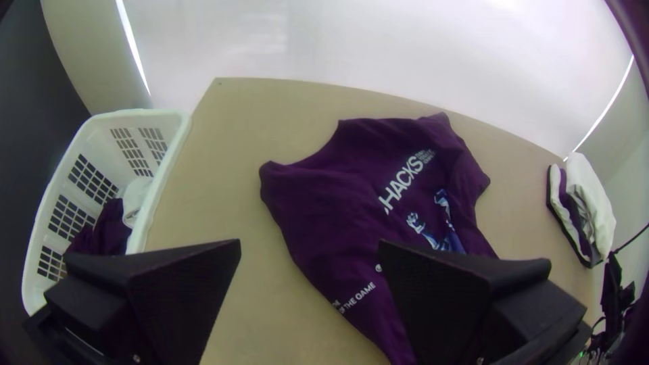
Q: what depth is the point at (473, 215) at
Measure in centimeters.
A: Estimated at 30.9 centimeters.
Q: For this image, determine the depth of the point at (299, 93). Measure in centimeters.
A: Roughly 45.8 centimeters from the viewpoint.
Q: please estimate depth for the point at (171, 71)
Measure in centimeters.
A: The point at (171, 71) sits about 59.7 centimeters away.
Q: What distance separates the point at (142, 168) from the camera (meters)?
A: The camera is 0.545 meters from the point at (142, 168).
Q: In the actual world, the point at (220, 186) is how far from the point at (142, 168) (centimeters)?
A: approx 40.4 centimeters
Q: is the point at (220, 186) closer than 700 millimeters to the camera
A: Yes
